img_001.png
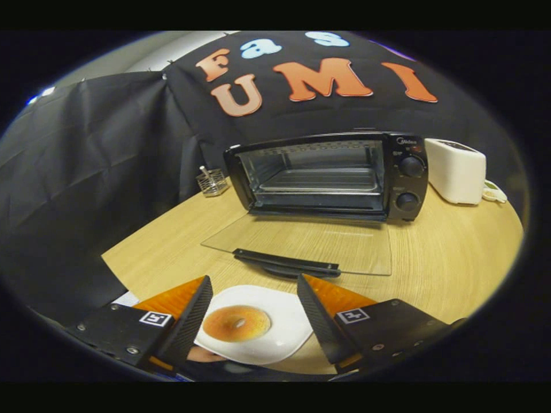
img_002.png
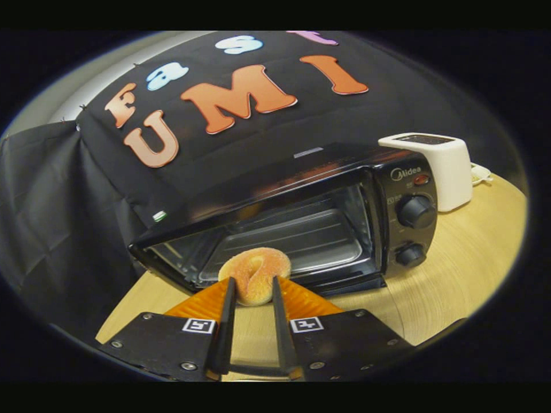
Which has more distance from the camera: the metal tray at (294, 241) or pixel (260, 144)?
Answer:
pixel (260, 144)
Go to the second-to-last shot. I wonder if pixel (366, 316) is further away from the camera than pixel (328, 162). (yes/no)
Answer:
no
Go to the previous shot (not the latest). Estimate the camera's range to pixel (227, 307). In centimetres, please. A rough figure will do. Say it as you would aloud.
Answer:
twenty-one centimetres
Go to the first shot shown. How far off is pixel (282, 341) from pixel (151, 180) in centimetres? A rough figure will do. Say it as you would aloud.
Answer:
one hundred seven centimetres
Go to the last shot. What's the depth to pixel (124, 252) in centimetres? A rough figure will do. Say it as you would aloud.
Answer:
seventy-nine centimetres
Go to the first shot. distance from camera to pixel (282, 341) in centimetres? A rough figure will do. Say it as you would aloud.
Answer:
seventeen centimetres
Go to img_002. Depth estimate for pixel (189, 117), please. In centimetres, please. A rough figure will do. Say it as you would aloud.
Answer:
sixty-five centimetres
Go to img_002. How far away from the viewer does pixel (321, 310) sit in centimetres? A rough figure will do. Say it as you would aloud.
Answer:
nine centimetres
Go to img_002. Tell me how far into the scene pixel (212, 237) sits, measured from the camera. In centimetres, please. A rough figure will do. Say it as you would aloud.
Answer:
thirty-nine centimetres
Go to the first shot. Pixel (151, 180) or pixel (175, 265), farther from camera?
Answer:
pixel (151, 180)
